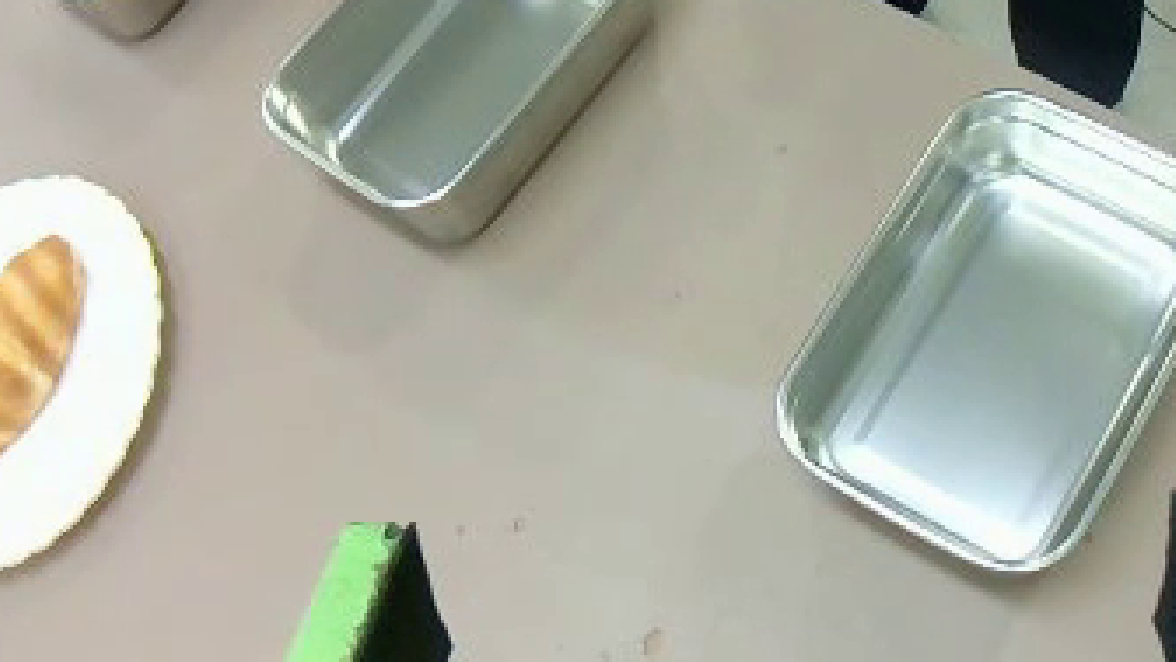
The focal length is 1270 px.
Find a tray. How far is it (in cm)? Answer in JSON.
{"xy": [1006, 323], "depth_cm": 53.3}
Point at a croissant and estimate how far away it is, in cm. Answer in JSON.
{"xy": [1, 359], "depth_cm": 55.3}
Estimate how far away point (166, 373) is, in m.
0.579
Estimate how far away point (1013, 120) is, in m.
0.522
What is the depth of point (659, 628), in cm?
49.7
